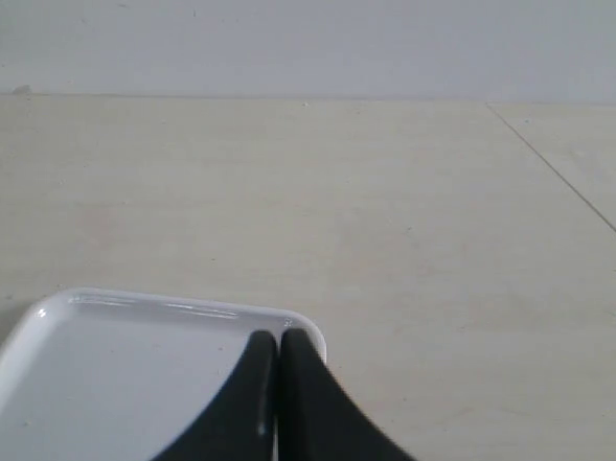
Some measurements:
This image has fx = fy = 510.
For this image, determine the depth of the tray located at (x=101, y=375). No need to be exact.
Roughly 12 in.
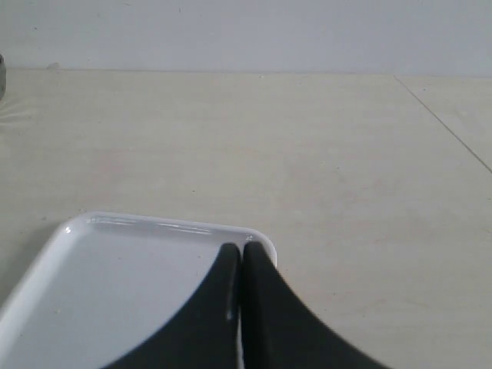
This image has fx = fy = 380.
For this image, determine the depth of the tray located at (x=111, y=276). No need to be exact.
Roughly 12 in.
